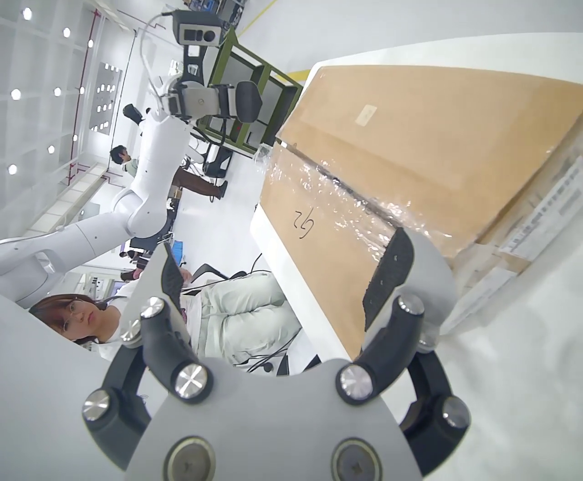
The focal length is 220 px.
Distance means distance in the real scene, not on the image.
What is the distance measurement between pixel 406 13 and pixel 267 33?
2.84m

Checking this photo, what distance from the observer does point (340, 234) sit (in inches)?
8.69

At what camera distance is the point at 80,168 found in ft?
17.94

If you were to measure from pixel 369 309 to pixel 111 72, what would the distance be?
7623 mm

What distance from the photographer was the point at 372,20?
1298mm

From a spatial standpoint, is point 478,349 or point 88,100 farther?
point 88,100

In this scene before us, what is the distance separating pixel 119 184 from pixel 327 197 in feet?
23.32

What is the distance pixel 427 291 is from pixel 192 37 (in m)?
0.43

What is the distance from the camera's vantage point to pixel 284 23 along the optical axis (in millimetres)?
2619

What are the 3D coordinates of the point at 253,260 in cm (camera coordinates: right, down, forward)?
(-29.6, 27.9, 209.1)

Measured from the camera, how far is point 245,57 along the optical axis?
5.168ft

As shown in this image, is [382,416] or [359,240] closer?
[382,416]

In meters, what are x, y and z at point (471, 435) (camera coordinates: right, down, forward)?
(0.215, 0.233, 0.212)

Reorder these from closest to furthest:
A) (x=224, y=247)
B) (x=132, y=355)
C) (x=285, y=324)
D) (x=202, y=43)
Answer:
(x=132, y=355), (x=202, y=43), (x=285, y=324), (x=224, y=247)

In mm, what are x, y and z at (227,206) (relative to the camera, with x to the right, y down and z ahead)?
(-807, -358, 3096)

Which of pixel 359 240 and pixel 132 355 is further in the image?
pixel 359 240

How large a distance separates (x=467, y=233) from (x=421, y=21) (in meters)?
1.51

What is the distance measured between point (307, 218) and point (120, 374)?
231 mm

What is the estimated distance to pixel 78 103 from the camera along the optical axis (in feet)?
16.27

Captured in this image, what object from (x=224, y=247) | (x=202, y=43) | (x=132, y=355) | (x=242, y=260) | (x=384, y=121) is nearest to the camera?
(x=132, y=355)

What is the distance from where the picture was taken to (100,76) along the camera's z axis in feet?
16.22

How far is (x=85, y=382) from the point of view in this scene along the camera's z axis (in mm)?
302

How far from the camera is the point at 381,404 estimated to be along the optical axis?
0.05 m
